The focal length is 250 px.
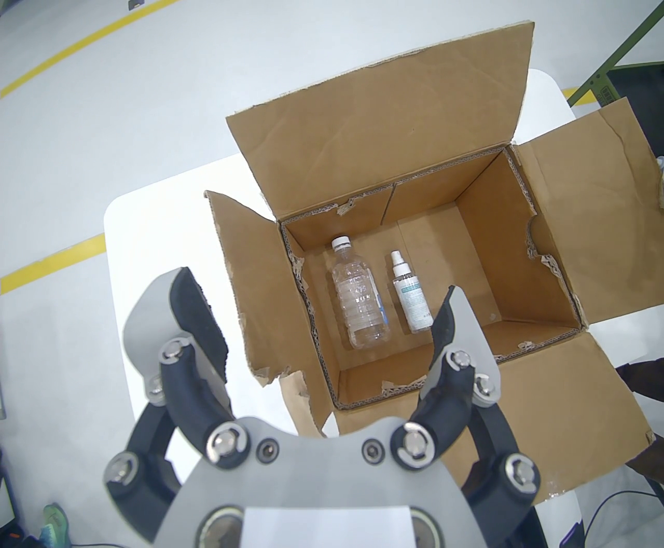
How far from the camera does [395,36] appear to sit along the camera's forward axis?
1.18m

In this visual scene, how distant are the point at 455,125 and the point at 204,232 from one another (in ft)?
1.47

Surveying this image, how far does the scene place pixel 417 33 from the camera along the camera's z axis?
117.1 cm

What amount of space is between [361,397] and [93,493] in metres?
1.62

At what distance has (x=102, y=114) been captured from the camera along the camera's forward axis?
127.9 cm

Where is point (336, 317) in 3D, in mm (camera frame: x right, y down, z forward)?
(22, 71, 437)

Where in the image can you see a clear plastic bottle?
(358,297)

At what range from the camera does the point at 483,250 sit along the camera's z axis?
1.326 ft

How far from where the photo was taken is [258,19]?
1.26 meters

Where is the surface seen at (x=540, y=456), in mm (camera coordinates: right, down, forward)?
(200, 166, 209)

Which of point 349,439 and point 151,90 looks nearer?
point 349,439

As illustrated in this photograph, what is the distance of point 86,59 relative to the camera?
4.405ft

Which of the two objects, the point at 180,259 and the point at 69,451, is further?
the point at 69,451

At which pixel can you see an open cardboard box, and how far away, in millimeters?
[525, 217], 295 millimeters

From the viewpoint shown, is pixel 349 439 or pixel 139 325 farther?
pixel 139 325

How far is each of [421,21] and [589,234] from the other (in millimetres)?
1581

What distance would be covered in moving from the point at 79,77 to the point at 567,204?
2.36 m

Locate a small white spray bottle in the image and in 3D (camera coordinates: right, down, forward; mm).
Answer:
(410, 294), at (137, 28, 396)

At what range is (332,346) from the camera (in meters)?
0.41

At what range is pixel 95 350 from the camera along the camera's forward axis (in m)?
1.12
